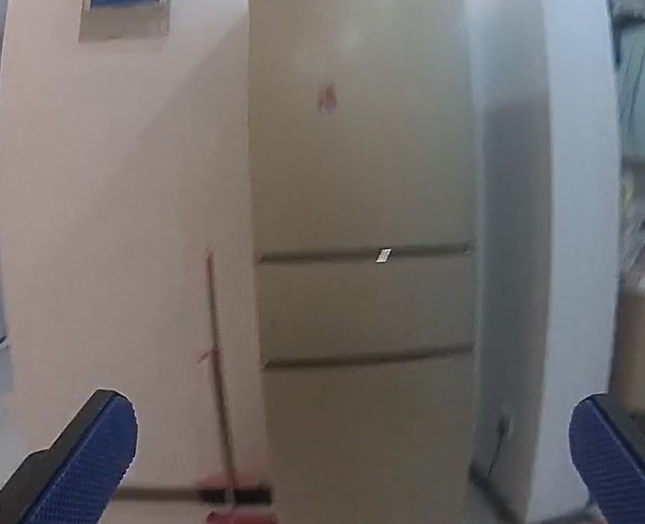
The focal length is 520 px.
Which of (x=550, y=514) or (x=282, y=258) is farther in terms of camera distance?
(x=550, y=514)

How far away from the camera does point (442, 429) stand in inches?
48.62

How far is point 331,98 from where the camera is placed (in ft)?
3.676

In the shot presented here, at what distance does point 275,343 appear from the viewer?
1173 millimetres

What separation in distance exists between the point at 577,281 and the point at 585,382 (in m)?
0.312

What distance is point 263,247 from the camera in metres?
1.146

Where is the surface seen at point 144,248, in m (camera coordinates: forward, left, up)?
(1.607, 0.574, 0.041)

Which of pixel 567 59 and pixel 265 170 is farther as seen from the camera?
pixel 567 59

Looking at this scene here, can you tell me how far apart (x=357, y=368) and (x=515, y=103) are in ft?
3.010

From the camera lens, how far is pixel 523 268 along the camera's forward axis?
4.789 ft

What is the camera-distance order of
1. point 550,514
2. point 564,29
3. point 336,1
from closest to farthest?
point 336,1
point 564,29
point 550,514

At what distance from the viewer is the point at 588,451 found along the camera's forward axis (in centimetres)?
9.7

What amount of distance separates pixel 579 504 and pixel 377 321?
3.299ft

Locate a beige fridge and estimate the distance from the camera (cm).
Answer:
(366, 237), 116.1 cm

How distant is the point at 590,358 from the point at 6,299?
6.261ft

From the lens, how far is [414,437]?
123.0cm

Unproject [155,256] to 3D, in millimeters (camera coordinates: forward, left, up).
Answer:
(1612, 538, 14)

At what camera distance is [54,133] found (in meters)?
1.538
